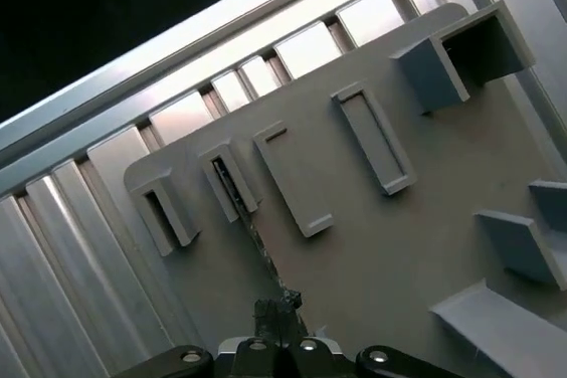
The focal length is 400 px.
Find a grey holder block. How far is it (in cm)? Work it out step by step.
Position in the image: (380, 144)
Opposite edges: (349, 87), (402, 187)
Apparent size = √((402 - 349)² + (187 - 87)²) = 113 px
Actual size ≈ 5.7 cm
Depth = focal length × actual size / apparent size = 400 × 5.7 / 113 = 20.2 cm
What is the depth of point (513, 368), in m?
0.150
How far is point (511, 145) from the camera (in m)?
0.212
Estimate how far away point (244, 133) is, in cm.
21.4
